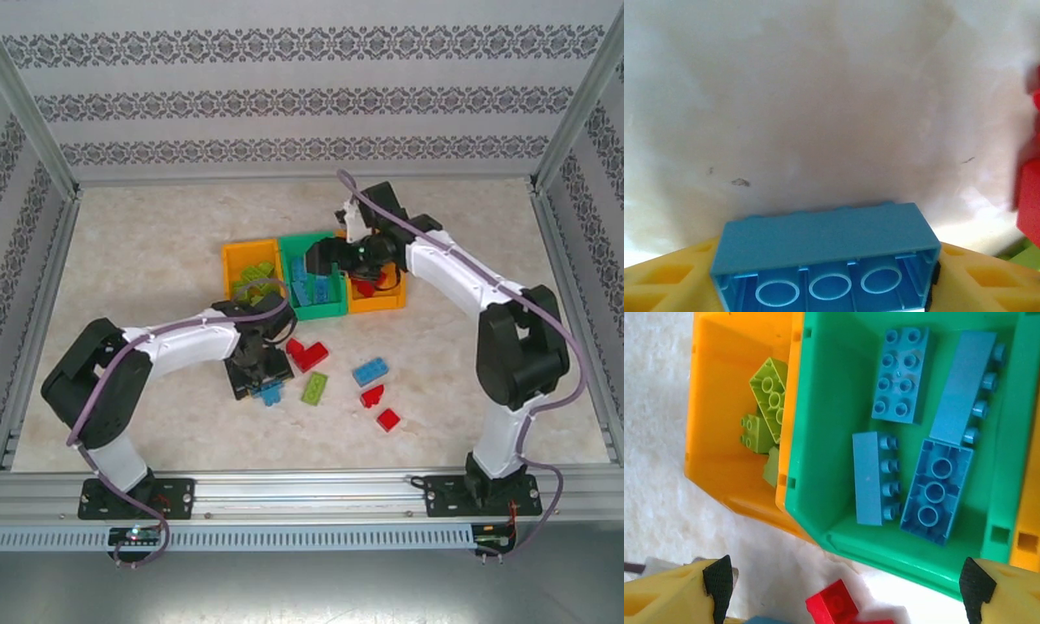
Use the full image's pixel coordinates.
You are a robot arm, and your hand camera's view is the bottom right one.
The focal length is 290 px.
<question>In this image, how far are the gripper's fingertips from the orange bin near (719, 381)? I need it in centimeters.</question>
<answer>About 21.5 centimeters from the orange bin near (719, 381).</answer>
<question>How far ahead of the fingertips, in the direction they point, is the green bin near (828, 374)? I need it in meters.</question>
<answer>Something like 0.116 meters.</answer>
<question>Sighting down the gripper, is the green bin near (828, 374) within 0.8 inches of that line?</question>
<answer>No.</answer>
